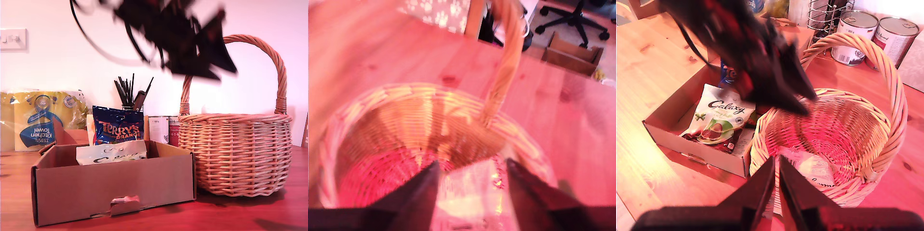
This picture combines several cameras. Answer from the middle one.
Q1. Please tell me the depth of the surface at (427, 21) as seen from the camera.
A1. ~21.1 inches.

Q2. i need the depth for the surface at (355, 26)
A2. ~19.0 inches.

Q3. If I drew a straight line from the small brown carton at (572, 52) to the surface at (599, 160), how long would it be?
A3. ~55.7 inches.

